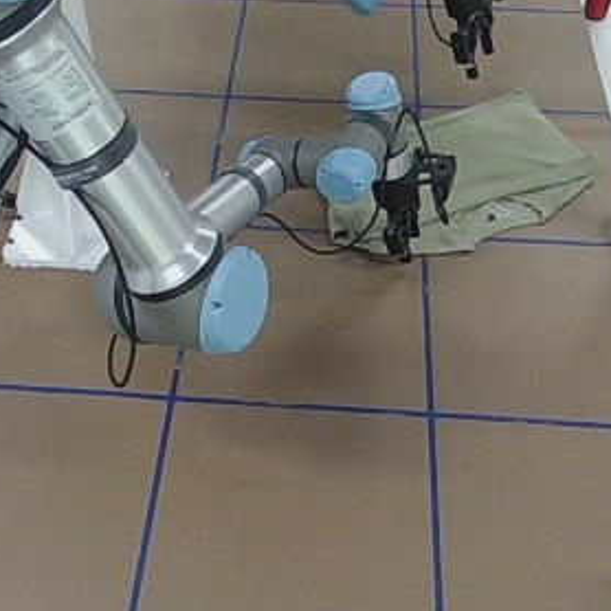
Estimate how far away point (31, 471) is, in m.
1.180
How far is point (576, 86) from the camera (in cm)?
175.8
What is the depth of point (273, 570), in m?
1.090
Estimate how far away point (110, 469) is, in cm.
118.4
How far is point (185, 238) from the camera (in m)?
0.826
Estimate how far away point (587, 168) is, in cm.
155.6
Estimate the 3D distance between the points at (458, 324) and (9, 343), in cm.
73.8
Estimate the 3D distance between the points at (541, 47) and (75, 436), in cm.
140.9
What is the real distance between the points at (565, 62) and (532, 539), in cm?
121.5
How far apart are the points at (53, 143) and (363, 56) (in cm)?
129.8
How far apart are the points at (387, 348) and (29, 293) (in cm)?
61.7
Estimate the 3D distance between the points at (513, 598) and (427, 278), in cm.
59.5
